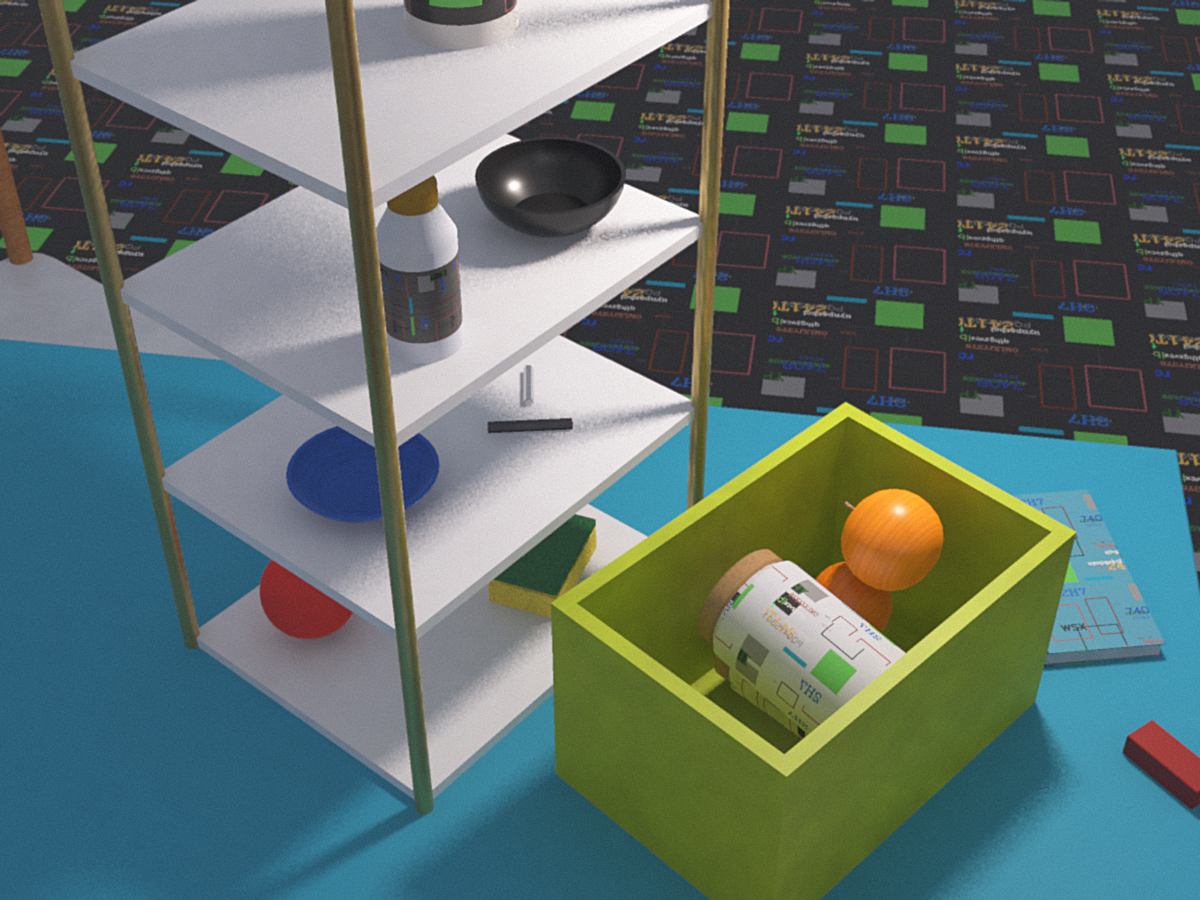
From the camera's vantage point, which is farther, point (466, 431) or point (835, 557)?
point (835, 557)

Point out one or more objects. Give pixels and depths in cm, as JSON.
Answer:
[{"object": "bowl", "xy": [350, 475], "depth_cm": 118.2}]

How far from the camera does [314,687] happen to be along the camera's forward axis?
1.248m

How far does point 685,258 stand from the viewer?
2867 millimetres

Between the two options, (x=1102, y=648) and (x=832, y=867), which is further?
(x=1102, y=648)

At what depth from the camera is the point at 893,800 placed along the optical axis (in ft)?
3.704

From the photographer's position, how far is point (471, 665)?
1.265m

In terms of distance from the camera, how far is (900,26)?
354.9 cm

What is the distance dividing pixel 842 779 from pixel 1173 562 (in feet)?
1.517

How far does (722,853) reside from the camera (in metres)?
1.076

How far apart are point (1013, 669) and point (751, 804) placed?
26.0 cm

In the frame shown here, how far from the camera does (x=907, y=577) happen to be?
3.762 ft

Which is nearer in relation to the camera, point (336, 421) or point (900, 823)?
point (336, 421)

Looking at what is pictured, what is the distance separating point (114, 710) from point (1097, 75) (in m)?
2.697

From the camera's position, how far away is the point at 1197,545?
2314 mm

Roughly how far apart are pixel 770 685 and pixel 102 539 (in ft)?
1.954

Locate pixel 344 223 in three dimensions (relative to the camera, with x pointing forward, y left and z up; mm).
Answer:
(1145, 173, 154)

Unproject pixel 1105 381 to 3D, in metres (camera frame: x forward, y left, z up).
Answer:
(2.600, -0.779, 0.106)
